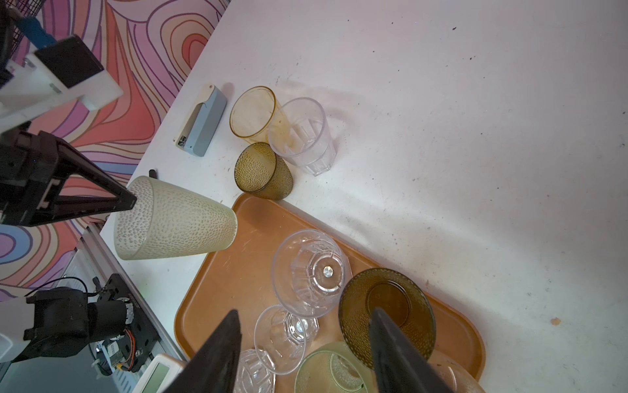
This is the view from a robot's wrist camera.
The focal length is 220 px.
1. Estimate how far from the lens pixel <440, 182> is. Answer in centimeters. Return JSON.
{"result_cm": 28.4}
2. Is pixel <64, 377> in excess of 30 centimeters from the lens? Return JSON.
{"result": true}
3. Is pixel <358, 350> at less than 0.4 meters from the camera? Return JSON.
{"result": true}
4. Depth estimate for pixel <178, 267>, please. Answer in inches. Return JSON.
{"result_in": 16.8}
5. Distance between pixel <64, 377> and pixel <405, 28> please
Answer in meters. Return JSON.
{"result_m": 0.928}
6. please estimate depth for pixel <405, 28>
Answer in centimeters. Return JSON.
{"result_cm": 36.7}
